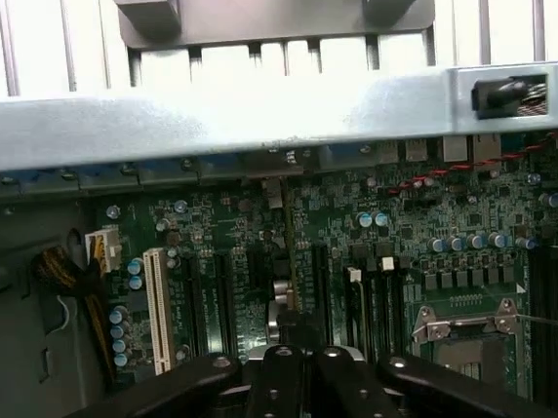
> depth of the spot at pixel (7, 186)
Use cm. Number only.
12.8
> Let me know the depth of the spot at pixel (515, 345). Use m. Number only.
0.256
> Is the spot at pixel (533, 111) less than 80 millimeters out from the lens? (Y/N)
N
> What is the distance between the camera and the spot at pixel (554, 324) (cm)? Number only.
25.5
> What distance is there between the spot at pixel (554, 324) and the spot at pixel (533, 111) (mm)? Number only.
225
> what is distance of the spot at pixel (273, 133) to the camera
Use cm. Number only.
9.1
